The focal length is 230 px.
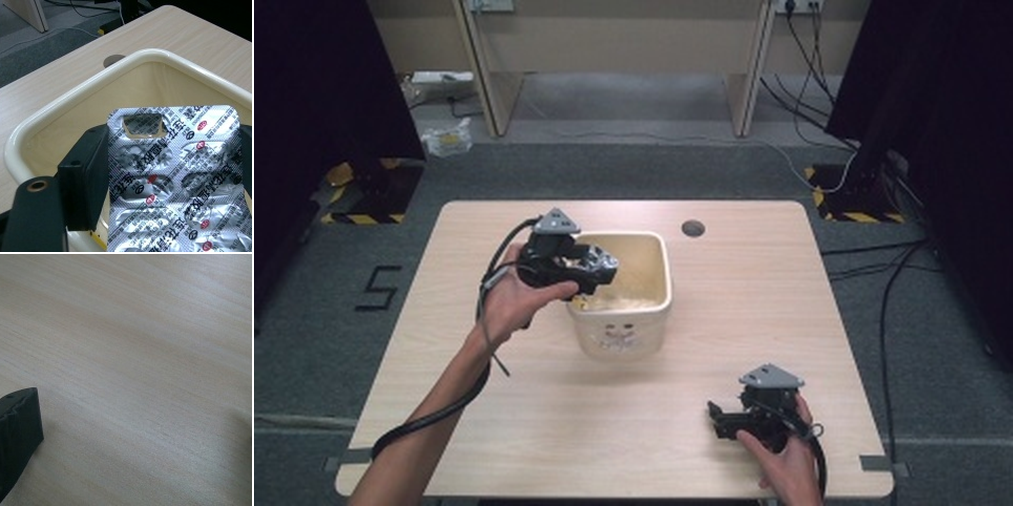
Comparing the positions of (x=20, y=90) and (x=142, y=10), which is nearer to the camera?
(x=20, y=90)

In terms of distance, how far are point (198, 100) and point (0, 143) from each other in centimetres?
27.0

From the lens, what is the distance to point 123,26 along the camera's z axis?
1.615 ft

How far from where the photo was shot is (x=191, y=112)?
3.96 inches

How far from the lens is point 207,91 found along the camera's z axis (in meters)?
0.191

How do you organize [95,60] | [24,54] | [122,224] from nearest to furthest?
[122,224]
[95,60]
[24,54]

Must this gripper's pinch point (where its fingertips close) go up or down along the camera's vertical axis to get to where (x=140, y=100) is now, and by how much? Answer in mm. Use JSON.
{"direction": "up", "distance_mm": 33}

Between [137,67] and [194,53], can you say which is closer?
[137,67]

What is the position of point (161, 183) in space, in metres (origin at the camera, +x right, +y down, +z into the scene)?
(0.015, 0.024, 0.093)

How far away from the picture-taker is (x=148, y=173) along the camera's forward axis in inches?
3.70

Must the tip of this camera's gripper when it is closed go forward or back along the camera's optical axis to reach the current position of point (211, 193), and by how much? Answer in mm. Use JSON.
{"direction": "back", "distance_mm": 21}

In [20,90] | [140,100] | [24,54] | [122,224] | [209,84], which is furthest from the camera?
[24,54]

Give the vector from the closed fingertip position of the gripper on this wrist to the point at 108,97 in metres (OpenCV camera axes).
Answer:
(-0.040, -0.031, 0.090)

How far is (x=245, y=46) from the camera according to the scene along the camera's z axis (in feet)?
1.437

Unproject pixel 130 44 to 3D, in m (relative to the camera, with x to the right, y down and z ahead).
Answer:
(0.011, -0.162, 0.455)

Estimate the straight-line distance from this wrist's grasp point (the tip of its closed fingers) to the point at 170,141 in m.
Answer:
0.016

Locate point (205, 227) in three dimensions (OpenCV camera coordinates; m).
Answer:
(0.030, 0.038, 0.082)

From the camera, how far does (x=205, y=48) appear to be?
43.8 centimetres

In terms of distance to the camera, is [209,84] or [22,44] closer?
[209,84]

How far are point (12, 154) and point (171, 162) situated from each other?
0.094 metres

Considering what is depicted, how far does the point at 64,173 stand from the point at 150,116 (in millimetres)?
47

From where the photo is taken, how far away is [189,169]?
0.301 ft

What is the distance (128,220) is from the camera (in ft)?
0.288

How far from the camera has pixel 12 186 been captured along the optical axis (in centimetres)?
29.2

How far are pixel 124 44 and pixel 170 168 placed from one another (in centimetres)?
40.5

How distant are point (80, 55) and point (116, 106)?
263mm

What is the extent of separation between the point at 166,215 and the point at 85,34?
1751mm
